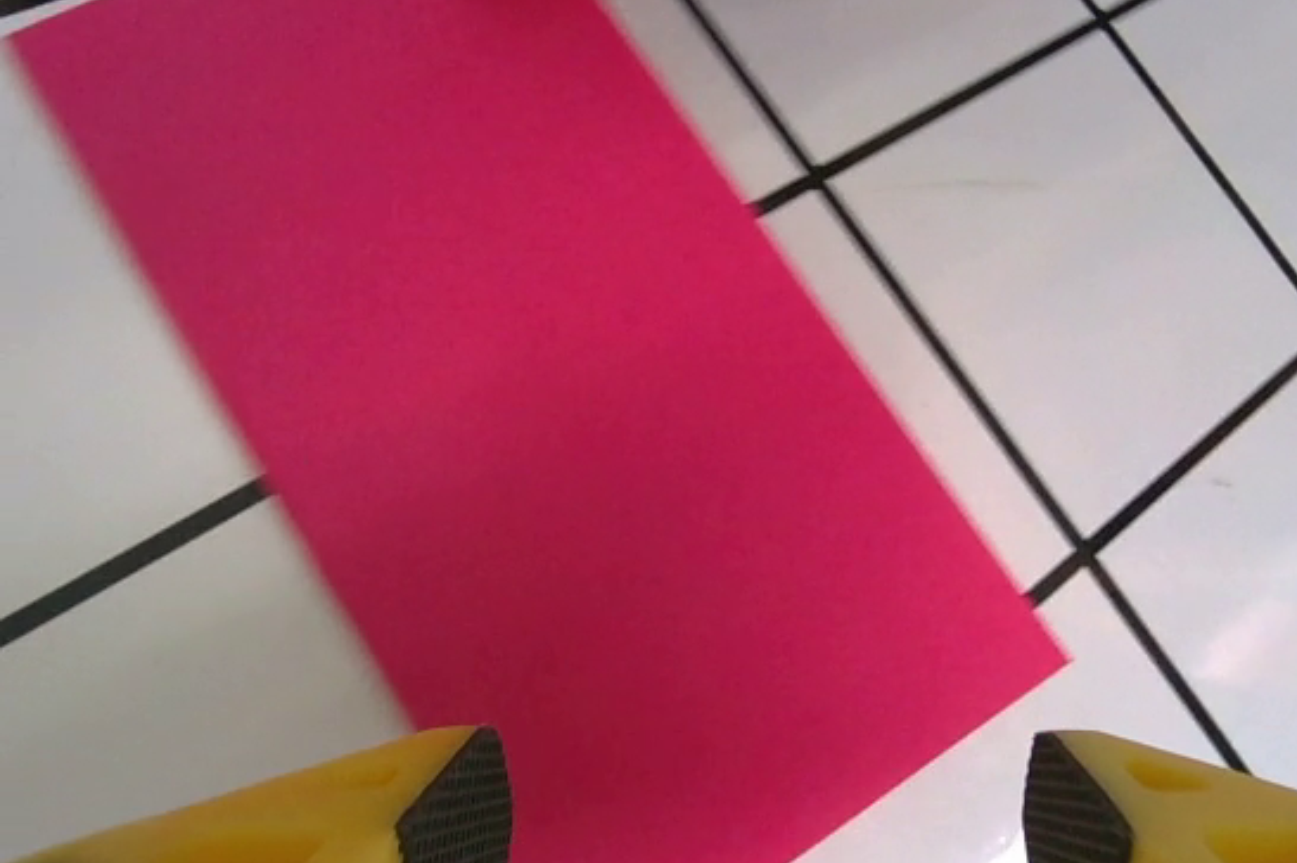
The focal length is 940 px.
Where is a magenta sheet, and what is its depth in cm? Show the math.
Pixel: (598, 484)
Endpoints: (295, 520), (752, 222)
Apparent size = sqrt((752 - 295)**2 + (520 - 222)**2) = 546 px
Actual size ~ 10.5 cm
Depth = focal length * actual size / apparent size = 940 * 10.5 / 546 = 18.1 cm
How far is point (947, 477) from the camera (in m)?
0.196
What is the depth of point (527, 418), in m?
0.175
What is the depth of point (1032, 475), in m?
0.202
